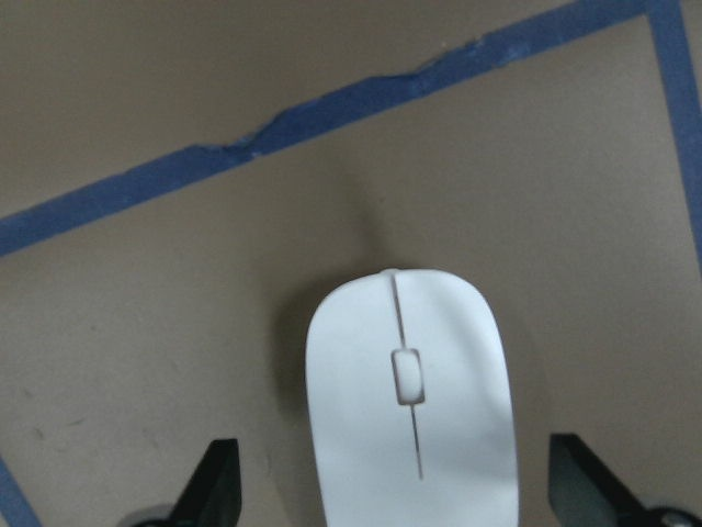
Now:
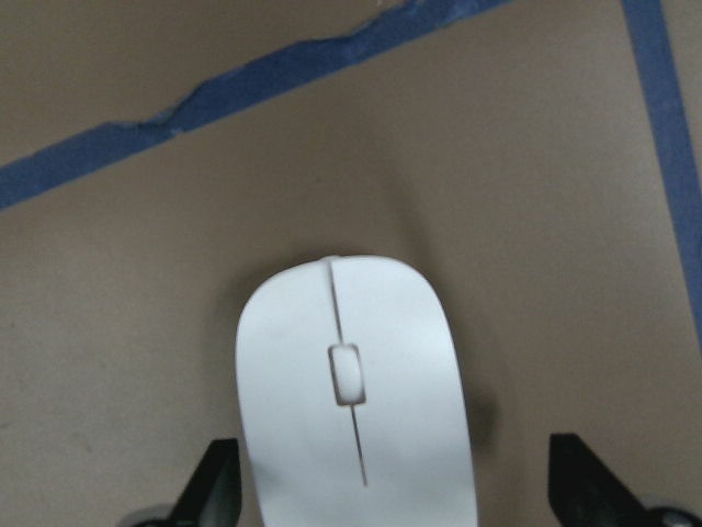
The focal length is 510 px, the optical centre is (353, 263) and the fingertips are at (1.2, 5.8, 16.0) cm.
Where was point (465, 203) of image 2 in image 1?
[512, 223]
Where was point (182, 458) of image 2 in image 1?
[241, 454]
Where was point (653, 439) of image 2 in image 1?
[671, 442]
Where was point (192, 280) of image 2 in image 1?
[262, 288]
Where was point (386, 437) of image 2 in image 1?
[441, 434]
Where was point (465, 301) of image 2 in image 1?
[509, 312]
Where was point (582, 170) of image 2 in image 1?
[617, 196]
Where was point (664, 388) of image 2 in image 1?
[683, 394]
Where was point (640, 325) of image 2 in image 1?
[663, 336]
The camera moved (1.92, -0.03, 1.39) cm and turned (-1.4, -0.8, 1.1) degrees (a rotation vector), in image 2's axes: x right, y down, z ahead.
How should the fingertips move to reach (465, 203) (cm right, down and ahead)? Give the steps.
Match in image 1: (512, 223)
Lens distortion: small
With the camera's turn undone = (512, 223) rotated by (1.4, 0.8, -1.1) degrees = (519, 207)
Shift in x = 519 - 465 = 54 px
Pixels from centre = 519 - 353 = 166 px
Depth = (focal length × move right - pixels from centre × move ahead) / shift = (510 × 1.92 - 166 × 1.39) / 54 = (979.2 - 230.74) / 54 = 748.46 / 54 = 13.9 cm
Right of the camera = (x - centre x) × depth / focal length = (465 - 353) × 13.9 / 510 = 3.1 cm
Down from the camera = (y - centre y) × depth / focal length = (203 - 263) × 13.9 / 510 = -1.6 cm
Offset = (right, down, depth) - fingertips = (3.1, -1.6, 13.9) - (1.2, 5.8, 16.0) = (1.9, -7.4, -2.1) cm
Between the fingers? no
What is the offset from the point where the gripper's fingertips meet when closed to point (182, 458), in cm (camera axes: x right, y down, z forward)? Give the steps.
Match in image 1: (241, 454)
Lens distortion: small
With the camera's turn undone = (241, 454) rotated by (1.4, 0.8, -1.1) degrees = (253, 441)
Shift in x = 253 - 182 = 71 px
Pixels from centre = 253 - 353 = -100 px
Depth = (focal length × move right - pixels from centre × move ahead) / shift = (510 × 1.92 - (-100) × 1.39) / 71 = (979.2 - (-139)) / 71 = 1118.2 / 71 = 15.7 cm
Right of the camera = (x - centre x) × depth / focal length = (182 - 353) × 15.7 / 510 = -5.3 cm
Down from the camera = (y - centre y) × depth / focal length = (458 - 263) × 15.7 / 510 = 6.0 cm
Offset = (right, down, depth) - fingertips = (-5.3, 6.0, 15.7) - (1.2, 5.8, 16.0) = (-6.5, 0.2, -0.3) cm
Between the fingers? no
